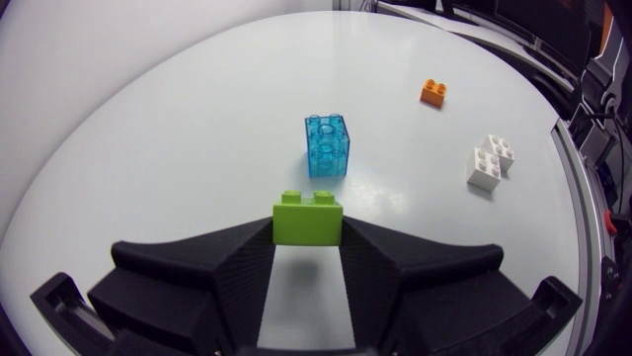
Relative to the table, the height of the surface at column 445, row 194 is 0 mm.
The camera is 147 mm above the table.
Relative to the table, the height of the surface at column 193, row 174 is 0 mm.
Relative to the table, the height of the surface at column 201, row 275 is 102 mm.
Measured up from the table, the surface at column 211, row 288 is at 98 mm.
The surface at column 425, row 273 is 97 mm above the table.
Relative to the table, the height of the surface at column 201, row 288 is 98 mm.
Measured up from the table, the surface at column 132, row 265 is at 104 mm.
